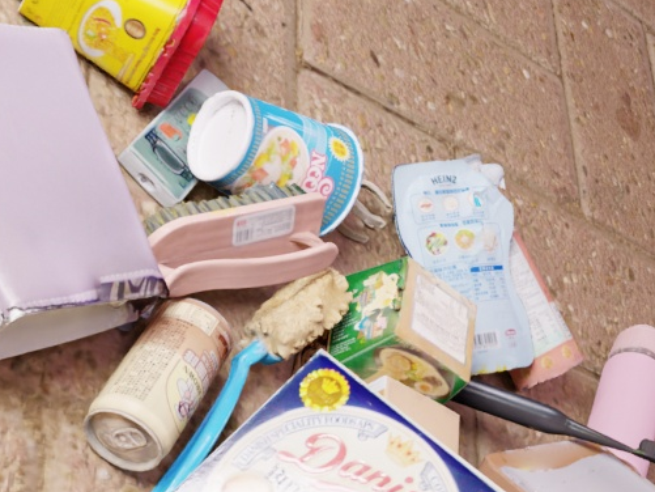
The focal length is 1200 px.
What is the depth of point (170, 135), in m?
0.922
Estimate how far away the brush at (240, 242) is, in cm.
84.4
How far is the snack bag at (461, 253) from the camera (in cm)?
104.5
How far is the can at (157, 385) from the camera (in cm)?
79.7
